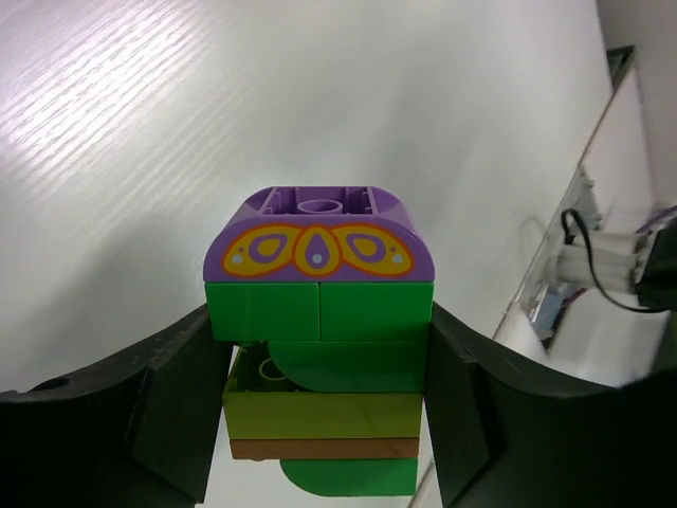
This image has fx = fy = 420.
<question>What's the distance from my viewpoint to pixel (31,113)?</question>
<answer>0.158 m</answer>
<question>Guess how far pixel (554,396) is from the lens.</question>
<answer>0.056 m</answer>
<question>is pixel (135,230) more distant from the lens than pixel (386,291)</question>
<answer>Yes</answer>
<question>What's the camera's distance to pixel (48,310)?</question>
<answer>0.170 m</answer>
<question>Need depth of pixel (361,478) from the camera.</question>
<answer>0.143 m</answer>
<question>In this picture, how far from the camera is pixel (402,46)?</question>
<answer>0.283 m</answer>
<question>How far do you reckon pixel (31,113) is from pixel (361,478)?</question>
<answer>0.184 m</answer>
